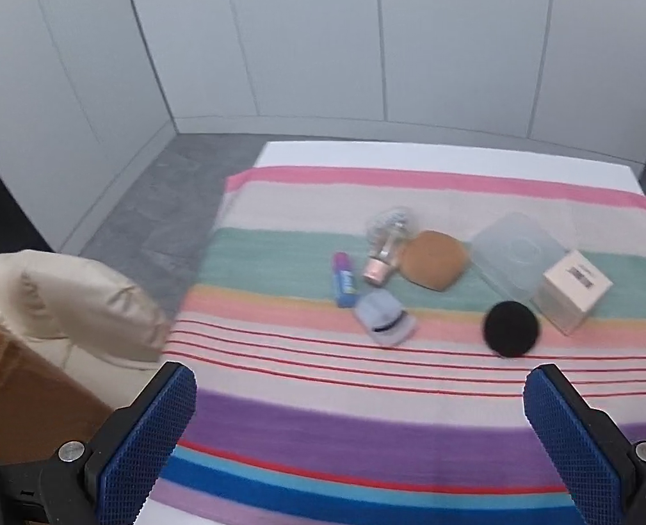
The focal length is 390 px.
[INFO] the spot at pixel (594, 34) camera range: 72.9 centimeters.
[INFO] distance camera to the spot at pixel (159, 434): 8.6 centimeters.
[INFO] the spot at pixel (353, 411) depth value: 29.6 centimeters.
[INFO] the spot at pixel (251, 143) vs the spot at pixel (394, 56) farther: The spot at pixel (251, 143).
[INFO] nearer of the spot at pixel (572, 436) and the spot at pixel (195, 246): The spot at pixel (572, 436).
